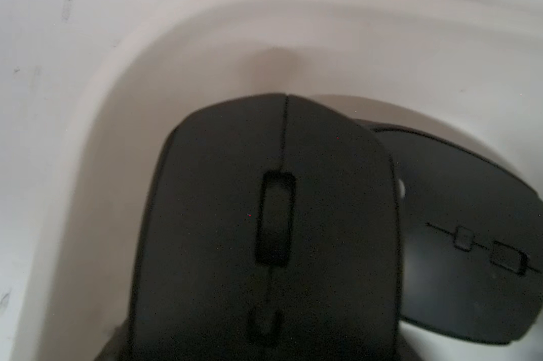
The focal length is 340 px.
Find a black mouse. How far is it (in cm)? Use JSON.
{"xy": [266, 295], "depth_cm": 6.5}
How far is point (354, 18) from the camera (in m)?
0.089
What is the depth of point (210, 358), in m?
0.064
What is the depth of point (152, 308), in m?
0.066
